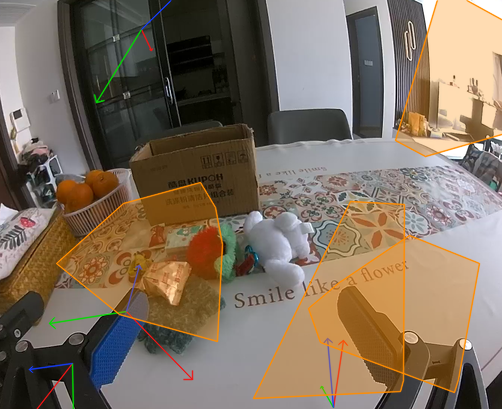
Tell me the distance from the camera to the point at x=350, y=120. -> Roughly 1603 mm
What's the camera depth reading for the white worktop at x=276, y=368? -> Roughly 199 mm
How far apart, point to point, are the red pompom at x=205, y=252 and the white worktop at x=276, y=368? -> Roughly 173 mm
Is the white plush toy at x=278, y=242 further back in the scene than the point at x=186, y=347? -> Yes
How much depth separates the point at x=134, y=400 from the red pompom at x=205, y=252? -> Roughly 134 mm
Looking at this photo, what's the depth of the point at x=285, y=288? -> Roughly 294 mm
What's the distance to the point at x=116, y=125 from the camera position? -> Roughly 1516 mm
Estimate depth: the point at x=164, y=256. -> Roughly 373 mm
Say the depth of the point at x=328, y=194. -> Roughly 491 mm
